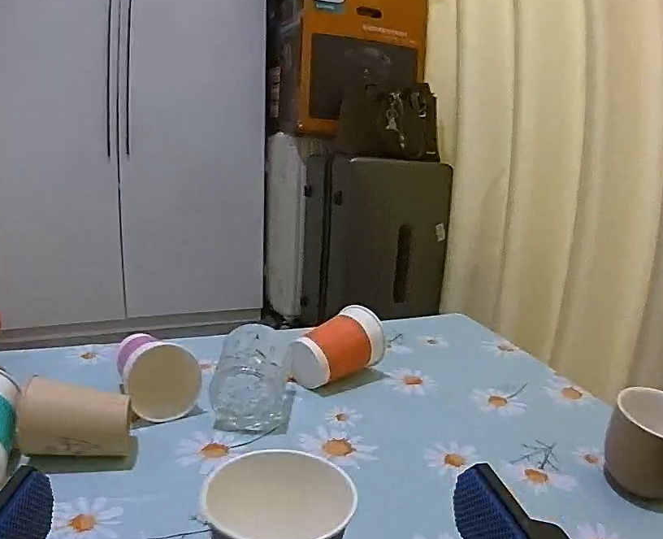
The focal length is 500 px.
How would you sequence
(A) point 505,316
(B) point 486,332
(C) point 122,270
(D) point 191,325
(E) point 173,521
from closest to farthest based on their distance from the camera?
(E) point 173,521 → (B) point 486,332 → (A) point 505,316 → (C) point 122,270 → (D) point 191,325

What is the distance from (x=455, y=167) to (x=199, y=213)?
85.3cm

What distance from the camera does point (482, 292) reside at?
54.20 inches

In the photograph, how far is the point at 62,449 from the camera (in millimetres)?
334

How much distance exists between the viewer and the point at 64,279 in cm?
152.6

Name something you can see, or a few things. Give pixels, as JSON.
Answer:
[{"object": "glass", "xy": [249, 389]}]

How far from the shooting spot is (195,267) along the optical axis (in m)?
1.706

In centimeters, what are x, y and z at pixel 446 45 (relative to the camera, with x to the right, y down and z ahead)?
(37.3, -69.5, 143.0)

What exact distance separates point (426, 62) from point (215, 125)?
0.729 meters

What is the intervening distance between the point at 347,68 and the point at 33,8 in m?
1.035

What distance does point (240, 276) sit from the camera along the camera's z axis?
177.8cm

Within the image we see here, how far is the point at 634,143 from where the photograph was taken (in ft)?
2.962

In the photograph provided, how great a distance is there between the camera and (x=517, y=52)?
45.56 inches

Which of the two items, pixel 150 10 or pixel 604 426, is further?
pixel 150 10

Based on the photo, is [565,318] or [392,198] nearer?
[565,318]

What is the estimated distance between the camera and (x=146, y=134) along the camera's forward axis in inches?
60.31

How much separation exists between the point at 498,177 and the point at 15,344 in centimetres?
164.7

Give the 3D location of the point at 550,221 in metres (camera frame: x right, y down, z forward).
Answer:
(0.544, -0.129, 1.160)
